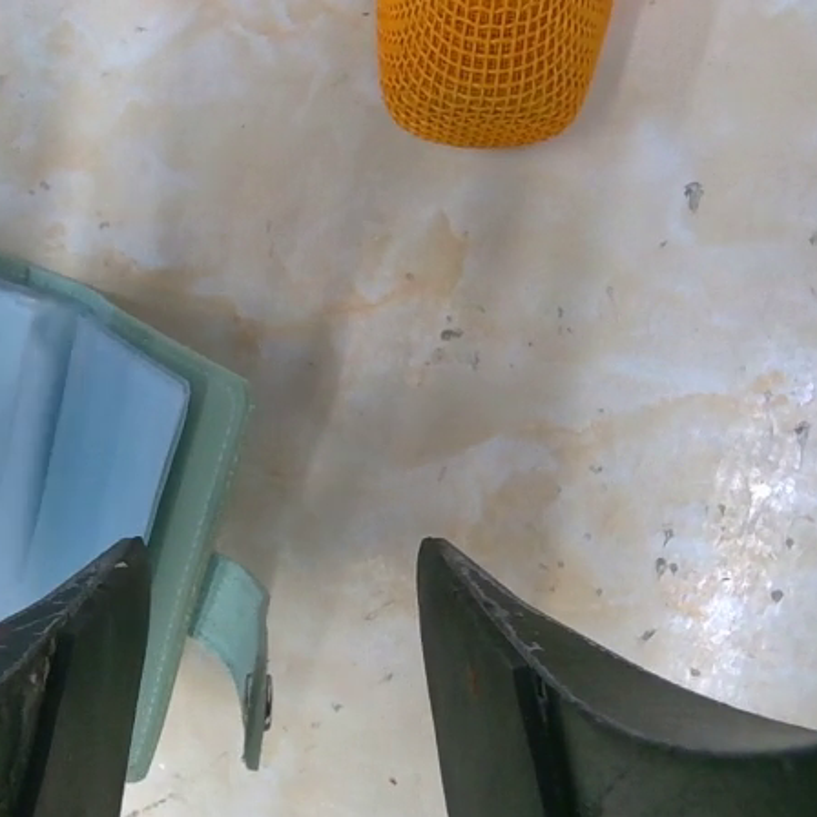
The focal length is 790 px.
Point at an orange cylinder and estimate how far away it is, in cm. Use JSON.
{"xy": [489, 62], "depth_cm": 14.0}
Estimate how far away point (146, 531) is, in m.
0.169
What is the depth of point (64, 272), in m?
0.223
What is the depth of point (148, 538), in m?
0.172
